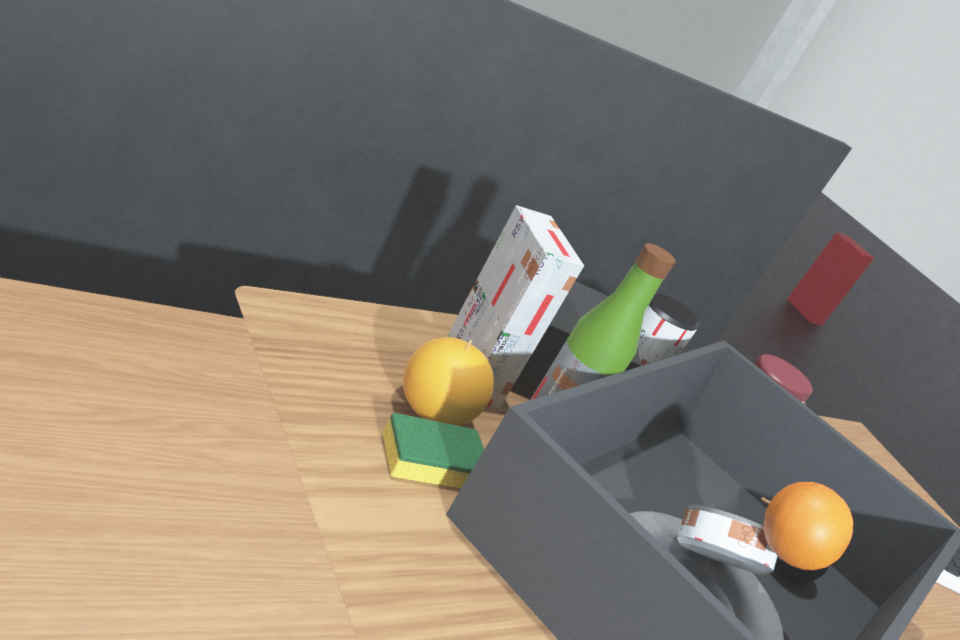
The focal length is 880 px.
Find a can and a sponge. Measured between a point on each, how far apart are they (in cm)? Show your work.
Can: at (726, 539), depth ≈ 74.0 cm
Sponge: at (430, 450), depth ≈ 74.0 cm
Offset across the image ≈ 26.1 cm
Depth offset = 74.0 − 74.0 = 0.0 cm
Distance = √(offset across the image² + depth offset²) = √(26.1² + 0.0²) = 26.1 cm
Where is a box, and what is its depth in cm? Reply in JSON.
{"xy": [517, 295], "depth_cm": 81.8}
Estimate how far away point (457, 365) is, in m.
0.777
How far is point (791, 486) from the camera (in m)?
0.722
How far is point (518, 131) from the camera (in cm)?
117.7
